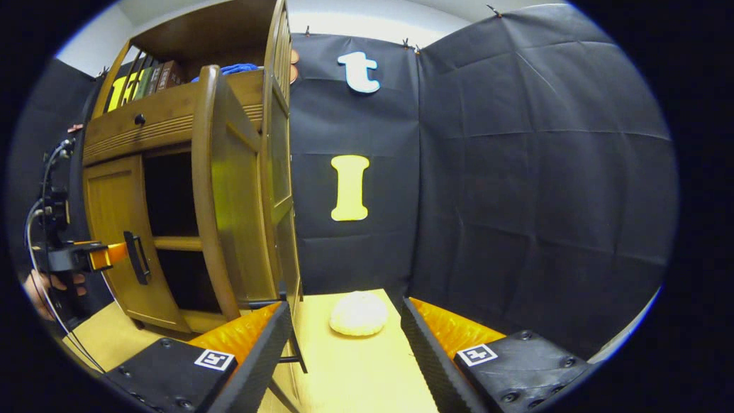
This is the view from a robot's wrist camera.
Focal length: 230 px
Given the spot at [373, 152] and the spot at [319, 331], the farther one from the lens is the spot at [373, 152].
The real-world distance between the spot at [319, 331] and the spot at [522, 106] is approximately 40.1 cm.
Of the spot at [522, 106] and the spot at [388, 189], the camera is farther from the spot at [388, 189].
In this image, the depth of the spot at [352, 144] is roughly 33.7 cm.
